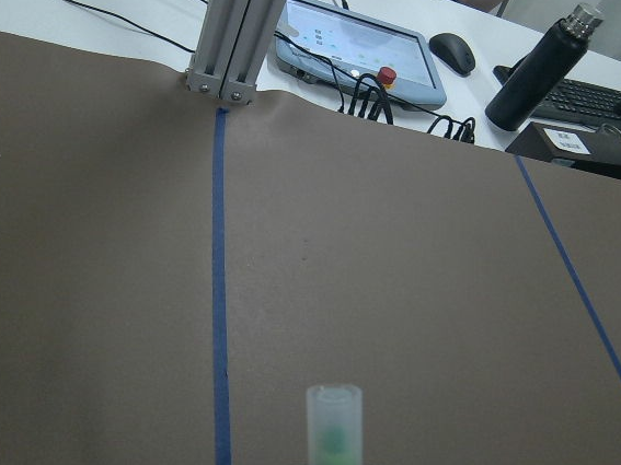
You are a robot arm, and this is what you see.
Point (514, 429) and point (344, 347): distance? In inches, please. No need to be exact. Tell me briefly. The distance from point (514, 429) to point (344, 347) is 6 in.
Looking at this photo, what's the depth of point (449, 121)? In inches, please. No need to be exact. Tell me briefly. Seen from the camera, point (449, 121) lies at a depth of 29 in.
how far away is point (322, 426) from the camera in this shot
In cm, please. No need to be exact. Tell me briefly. From the viewpoint of this photo, point (322, 426) is 15 cm away.
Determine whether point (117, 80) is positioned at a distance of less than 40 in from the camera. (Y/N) Y
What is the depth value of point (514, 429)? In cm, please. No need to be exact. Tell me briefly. The camera is separated from point (514, 429) by 41 cm.
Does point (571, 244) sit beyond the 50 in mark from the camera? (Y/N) N
